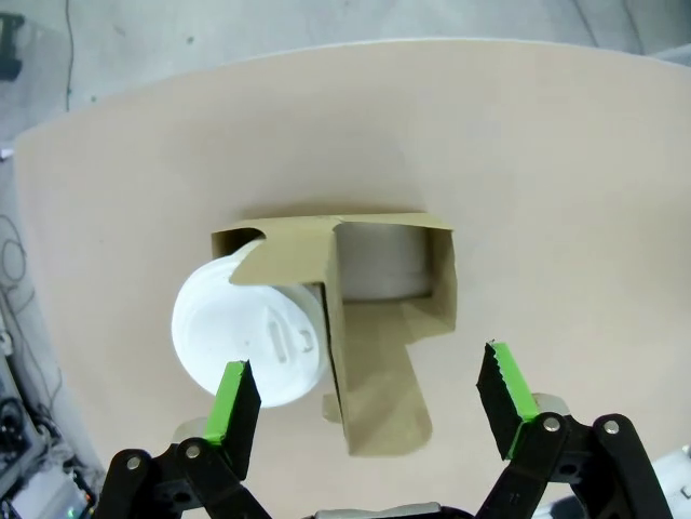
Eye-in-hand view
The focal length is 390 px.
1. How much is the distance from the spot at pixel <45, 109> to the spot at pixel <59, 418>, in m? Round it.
~1.45 m
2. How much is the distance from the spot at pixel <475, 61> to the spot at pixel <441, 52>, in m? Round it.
~0.04 m
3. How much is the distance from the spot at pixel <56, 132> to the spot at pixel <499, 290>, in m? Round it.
~0.52 m
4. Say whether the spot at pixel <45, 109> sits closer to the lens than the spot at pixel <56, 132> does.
no
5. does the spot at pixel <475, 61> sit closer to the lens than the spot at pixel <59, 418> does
yes
